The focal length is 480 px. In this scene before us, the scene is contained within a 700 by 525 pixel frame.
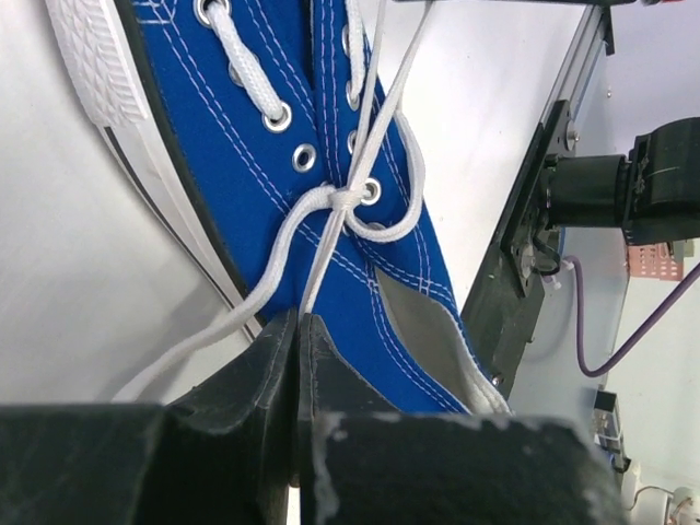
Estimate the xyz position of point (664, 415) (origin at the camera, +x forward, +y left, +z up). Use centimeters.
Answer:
(221.5, -141.3, -68.9)

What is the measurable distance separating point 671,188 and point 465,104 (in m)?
0.163

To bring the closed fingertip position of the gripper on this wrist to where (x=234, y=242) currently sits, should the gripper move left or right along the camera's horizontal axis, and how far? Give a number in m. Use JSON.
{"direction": "left", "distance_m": 0.020}

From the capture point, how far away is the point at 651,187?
14.09 inches

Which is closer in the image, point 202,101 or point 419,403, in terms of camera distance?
point 202,101

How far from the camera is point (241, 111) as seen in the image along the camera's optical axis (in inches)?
5.69

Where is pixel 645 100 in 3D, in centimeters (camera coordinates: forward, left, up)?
(64.6, -38.6, 21.2)

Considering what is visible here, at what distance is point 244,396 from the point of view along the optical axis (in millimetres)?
81

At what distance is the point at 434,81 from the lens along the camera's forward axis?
27.7cm

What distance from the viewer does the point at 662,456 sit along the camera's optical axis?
2132 mm

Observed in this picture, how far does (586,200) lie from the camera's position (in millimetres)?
400

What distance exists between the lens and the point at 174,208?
13.0 centimetres

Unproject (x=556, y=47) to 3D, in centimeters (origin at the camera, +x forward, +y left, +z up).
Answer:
(45.2, -19.0, 19.9)

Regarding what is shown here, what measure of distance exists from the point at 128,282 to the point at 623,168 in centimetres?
38.7

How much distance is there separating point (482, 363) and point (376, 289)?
194mm

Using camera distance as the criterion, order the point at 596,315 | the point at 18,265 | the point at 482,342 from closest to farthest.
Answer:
1. the point at 18,265
2. the point at 482,342
3. the point at 596,315

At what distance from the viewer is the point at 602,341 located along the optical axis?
76.3 cm

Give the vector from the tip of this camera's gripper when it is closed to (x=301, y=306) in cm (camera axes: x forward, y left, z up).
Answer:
(0.6, 0.1, 0.4)

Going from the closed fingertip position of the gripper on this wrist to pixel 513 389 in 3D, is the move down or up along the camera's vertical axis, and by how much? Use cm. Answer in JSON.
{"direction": "down", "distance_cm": 9.7}

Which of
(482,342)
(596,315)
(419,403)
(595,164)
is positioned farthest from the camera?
(596,315)

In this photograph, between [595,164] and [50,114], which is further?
[595,164]

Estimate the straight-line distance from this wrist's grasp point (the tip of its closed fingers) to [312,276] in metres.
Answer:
0.017

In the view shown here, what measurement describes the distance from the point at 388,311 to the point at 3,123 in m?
0.159

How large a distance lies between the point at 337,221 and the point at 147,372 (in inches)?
3.11

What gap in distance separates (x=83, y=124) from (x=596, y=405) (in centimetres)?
83.0

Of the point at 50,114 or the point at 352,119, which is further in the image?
the point at 352,119

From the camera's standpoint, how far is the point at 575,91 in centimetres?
51.7
